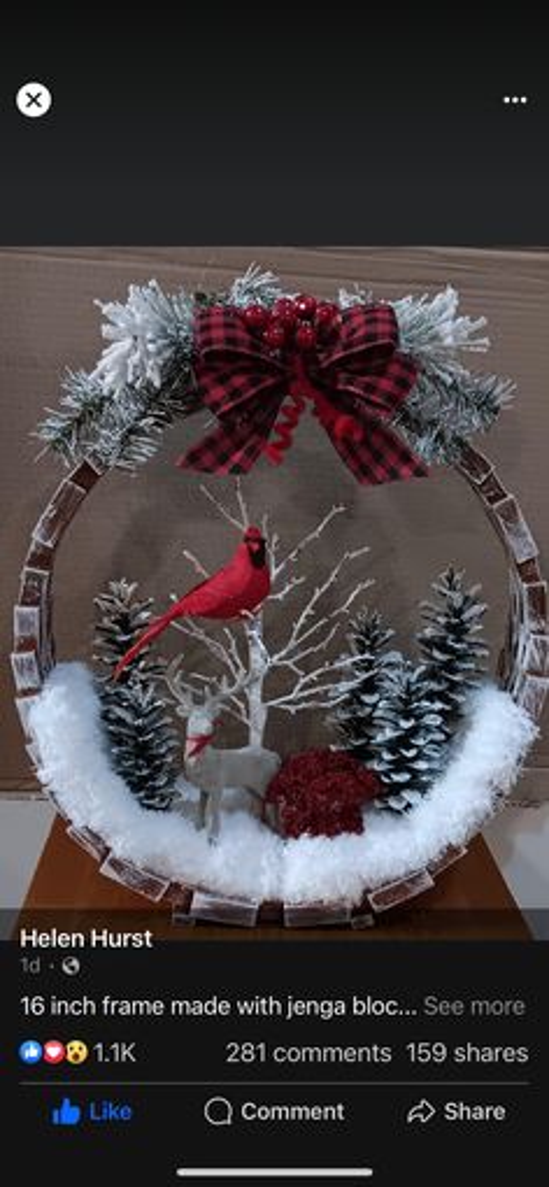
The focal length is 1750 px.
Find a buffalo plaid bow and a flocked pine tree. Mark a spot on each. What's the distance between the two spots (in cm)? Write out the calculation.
Buffalo plaid bow: at (317, 375), depth ≈ 125.4 cm
Flocked pine tree: at (133, 699), depth ≈ 135.5 cm
Difference across the image ≈ 27.7 cm
Depth difference = 135.5 - 125.4 = 10.1 cm
Straight-line distance = √(difference across the image² + depth difference²) = √(27.7² + 10.1²) = 29.5 cm
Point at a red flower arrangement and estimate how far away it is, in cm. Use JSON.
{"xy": [322, 792], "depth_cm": 134.2}
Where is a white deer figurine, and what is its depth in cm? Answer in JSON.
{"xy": [217, 759], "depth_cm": 134.7}
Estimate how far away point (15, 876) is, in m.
1.394
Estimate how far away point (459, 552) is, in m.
1.517
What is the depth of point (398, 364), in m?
1.247
